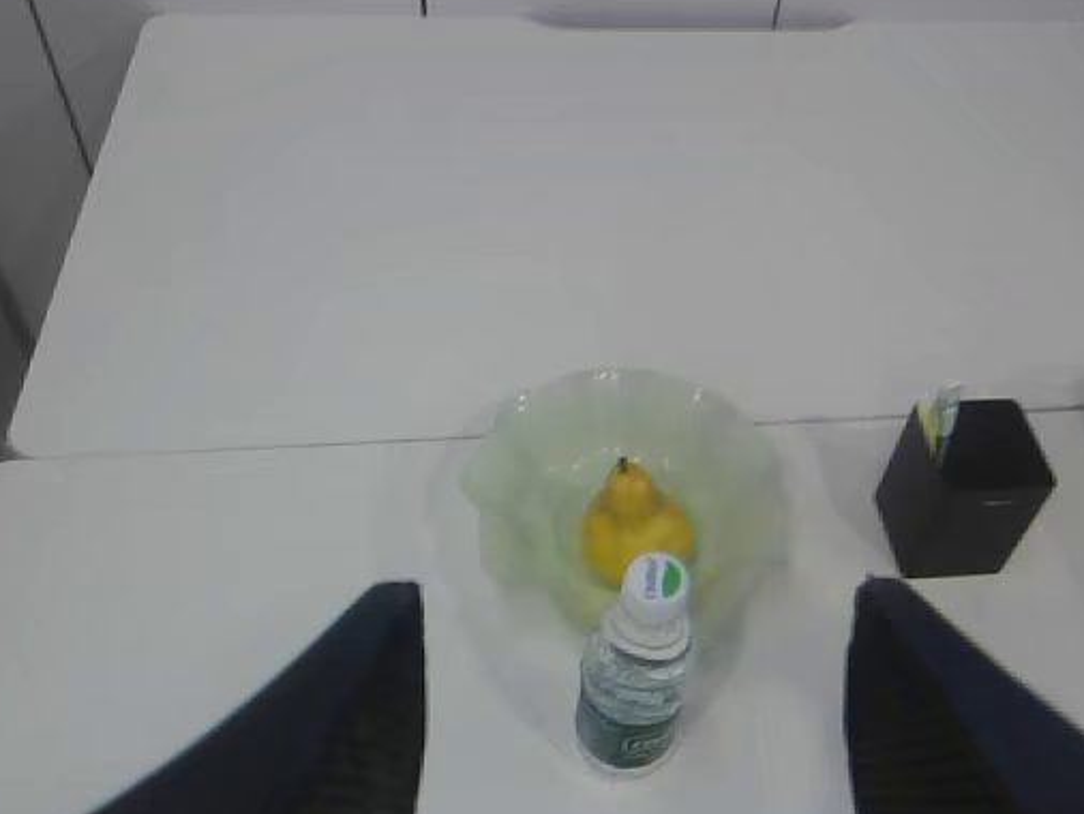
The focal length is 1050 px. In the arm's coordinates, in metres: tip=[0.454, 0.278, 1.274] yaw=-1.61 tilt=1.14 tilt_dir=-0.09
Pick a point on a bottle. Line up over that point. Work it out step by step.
Bottle: at (633, 669)
Where the gripper would land: below the image
Gap right in the image ≈ 0.049 m
Gap up in the image ≈ 0.205 m
Image right, in the arm's axes = (cos(yaw), sin(yaw)) = (cos(-1.61), sin(-1.61)) = (-0.039, -0.999)
Image up, in the arm's axes = (-sin(yaw), cos(yaw)) = (0.999, -0.039)
Move = gap right * image right + gap up * image up = 0.049 * (-0.039, -0.999) + 0.205 * (0.999, -0.039) = (0.203, -0.057) m
Target = tip + move = (0.454, 0.278) + (0.203, -0.057) = (0.657, 0.221) m
Distance to move = sqrt(0.203^2 + (-0.057)^2) = 0.211 m
Lined up to begin with (within 0.02 m)? 0.211 >= 0.02, so no
